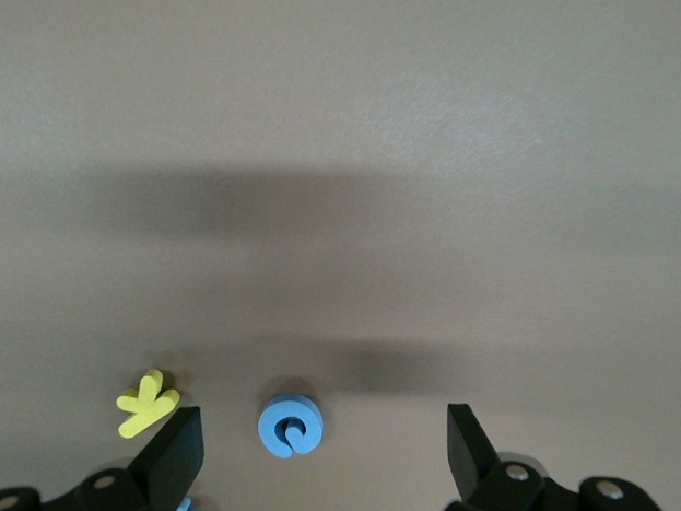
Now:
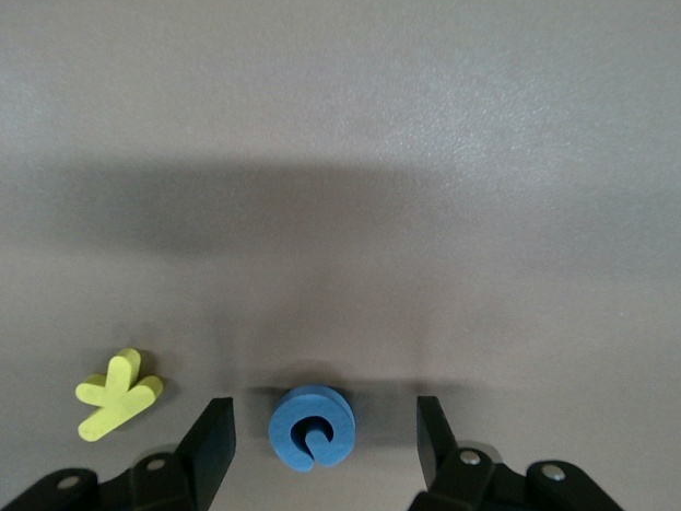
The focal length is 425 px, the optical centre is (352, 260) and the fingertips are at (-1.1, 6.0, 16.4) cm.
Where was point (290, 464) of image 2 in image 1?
[275, 453]
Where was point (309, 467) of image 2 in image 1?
[289, 455]
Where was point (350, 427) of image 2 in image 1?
[318, 424]
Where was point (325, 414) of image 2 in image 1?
[299, 415]
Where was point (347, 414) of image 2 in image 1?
[315, 414]
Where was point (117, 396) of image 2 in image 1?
[147, 405]
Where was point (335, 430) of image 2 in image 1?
[307, 427]
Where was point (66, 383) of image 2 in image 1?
[109, 396]
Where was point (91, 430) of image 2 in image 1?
[128, 430]
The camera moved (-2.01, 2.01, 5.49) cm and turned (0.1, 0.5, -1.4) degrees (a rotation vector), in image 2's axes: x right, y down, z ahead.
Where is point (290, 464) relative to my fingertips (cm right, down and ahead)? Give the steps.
Same point in image 1: (275, 453)
Lens distortion: small
Without the rotation = (275, 453) rotated by (-0.1, -0.5, 1.4) degrees = (266, 452)
Parallax in x = 266 - 290 = -24 px
Pixels from centre = 266 - 352 = -86 px
Depth = (focal length * move right - pixels from centre * move ahead) / parallax = (425 * (-2.01) - (-86) * 5.49) / (-24) = (-854.25 - (-472.14)) / (-24) = -382.11 / (-24) = 15.9 cm
Right of the camera = (x - centre x) * depth / focal length = (290 - 352) * 15.9 / 425 = -2.3 cm
Down from the camera = (y - centre y) * depth / focal length = (464 - 260) * 15.9 / 425 = 7.6 cm
Offset = (right, down, depth) - fingertips = (-2.3, 7.6, 15.9) - (-1.1, 6.0, 16.4) = (-1.2, 1.6, -0.5) cm
Between the fingers? maybe
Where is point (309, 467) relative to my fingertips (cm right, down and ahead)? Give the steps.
Same point in image 1: (289, 455)
Lens distortion: small
Without the rotation = (289, 455) rotated by (-0.1, -0.5, 1.4) degrees = (280, 455)
Parallax in x = 280 - 309 = -29 px
Pixels from centre = 280 - 352 = -72 px
Depth = (focal length * move right - pixels from centre * move ahead) / parallax = (425 * (-2.01) - (-72) * 5.49) / (-29) = (-854.25 - (-395.28)) / (-29) = -458.97 / (-29) = 15.8 cm
Right of the camera = (x - centre x) * depth / focal length = (309 - 352) * 15.8 / 425 = -1.6 cm
Down from the camera = (y - centre y) * depth / focal length = (467 - 260) * 15.8 / 425 = 7.7 cm
Offset = (right, down, depth) - fingertips = (-1.6, 7.7, 15.8) - (-1.1, 6.0, 16.4) = (-0.5, 1.7, -0.6) cm
Between the fingers? maybe
